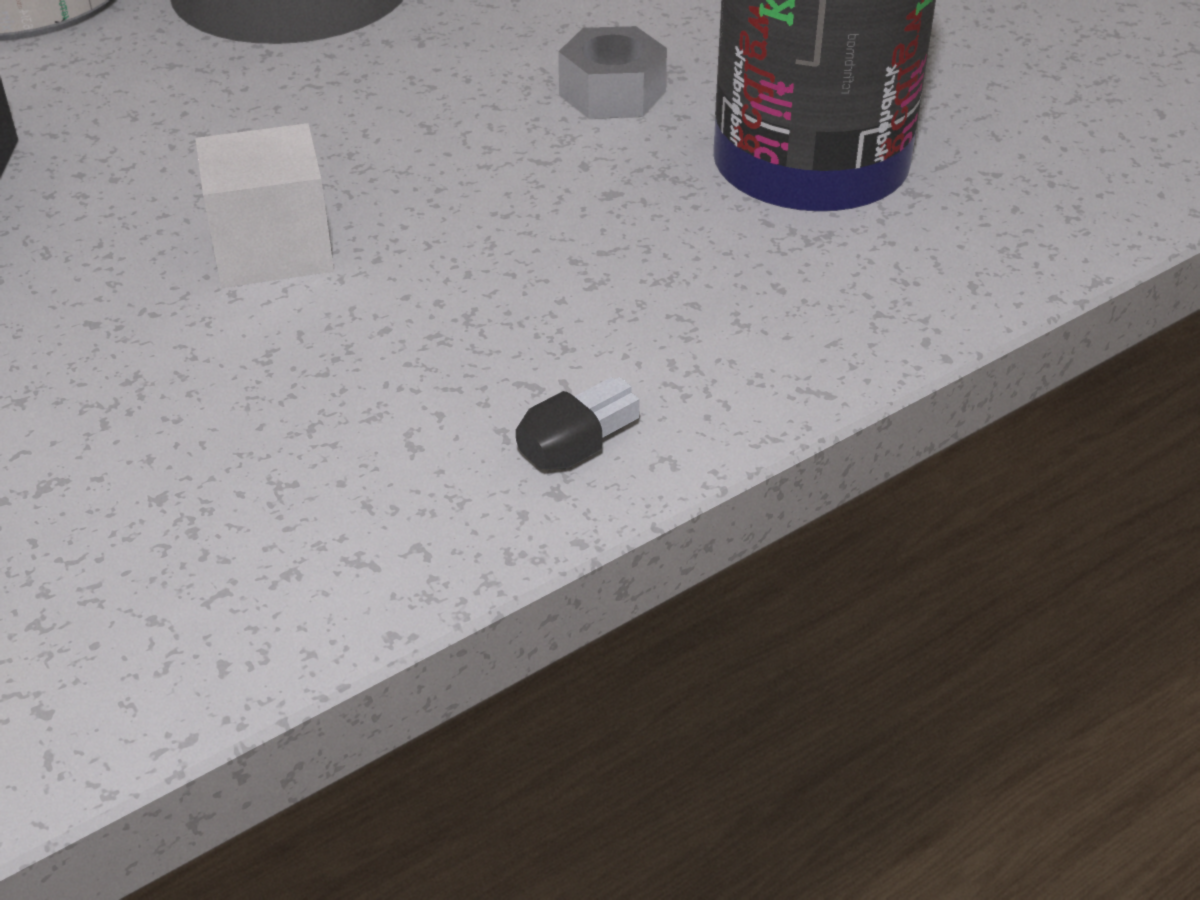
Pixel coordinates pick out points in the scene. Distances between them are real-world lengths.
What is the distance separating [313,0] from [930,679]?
1.061m

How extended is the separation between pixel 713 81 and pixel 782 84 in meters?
0.089

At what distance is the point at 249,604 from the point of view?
386mm

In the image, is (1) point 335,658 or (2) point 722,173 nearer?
(1) point 335,658

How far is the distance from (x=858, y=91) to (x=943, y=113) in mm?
82

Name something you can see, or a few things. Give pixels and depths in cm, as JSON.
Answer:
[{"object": "nut", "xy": [612, 72], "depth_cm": 53.8}, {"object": "plug", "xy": [575, 423], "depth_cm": 41.4}]

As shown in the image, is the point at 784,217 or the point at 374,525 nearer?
the point at 374,525

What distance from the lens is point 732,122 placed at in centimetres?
50.5

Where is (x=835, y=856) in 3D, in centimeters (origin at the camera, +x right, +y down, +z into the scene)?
(19.6, 33.8, 134.6)

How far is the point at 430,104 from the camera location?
21.86 inches

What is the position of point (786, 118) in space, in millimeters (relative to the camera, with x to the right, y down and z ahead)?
(56, -100, 488)

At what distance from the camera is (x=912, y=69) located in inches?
19.14

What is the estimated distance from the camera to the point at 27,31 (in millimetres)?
585

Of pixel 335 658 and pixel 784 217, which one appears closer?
pixel 335 658

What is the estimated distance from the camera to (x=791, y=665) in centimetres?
149.8

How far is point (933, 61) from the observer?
22.72 inches

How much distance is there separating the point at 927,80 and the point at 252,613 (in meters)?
0.318

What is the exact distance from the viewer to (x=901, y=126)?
498 mm
